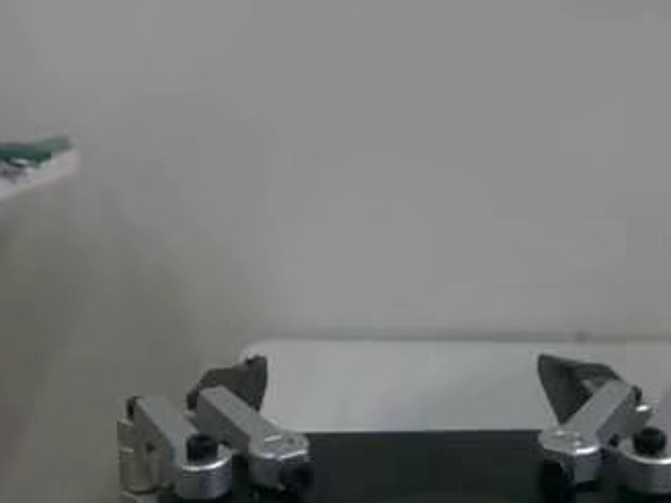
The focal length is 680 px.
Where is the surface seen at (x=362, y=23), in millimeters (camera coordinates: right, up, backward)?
(24, 206, -598)

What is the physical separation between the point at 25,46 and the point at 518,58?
0.47 meters

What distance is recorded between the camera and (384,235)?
653 mm

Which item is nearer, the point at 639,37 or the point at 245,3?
the point at 639,37

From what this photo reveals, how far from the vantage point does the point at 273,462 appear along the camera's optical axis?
16.3 centimetres

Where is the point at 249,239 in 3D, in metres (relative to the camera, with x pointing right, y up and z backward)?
(-0.085, 0.013, -0.680)

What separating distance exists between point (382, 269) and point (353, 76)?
0.19 meters

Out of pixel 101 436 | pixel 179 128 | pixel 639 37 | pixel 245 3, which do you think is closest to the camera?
pixel 639 37

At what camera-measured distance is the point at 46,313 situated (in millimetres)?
746

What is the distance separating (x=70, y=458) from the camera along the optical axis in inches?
31.34

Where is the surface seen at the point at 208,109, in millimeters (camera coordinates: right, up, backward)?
(-122, 137, -648)

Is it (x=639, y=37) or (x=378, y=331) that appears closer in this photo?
(x=639, y=37)

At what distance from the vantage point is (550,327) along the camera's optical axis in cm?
65.0

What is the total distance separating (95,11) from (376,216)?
1.090 feet

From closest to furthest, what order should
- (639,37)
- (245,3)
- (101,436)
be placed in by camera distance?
(639,37)
(245,3)
(101,436)

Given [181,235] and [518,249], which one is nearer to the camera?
[518,249]

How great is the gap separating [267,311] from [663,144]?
16.16 inches

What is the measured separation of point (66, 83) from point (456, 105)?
38.1 centimetres

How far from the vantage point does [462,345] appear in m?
0.65

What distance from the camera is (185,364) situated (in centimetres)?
73.4

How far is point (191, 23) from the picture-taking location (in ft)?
2.06

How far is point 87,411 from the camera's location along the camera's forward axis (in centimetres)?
77.3

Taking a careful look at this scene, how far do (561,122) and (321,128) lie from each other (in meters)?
0.22
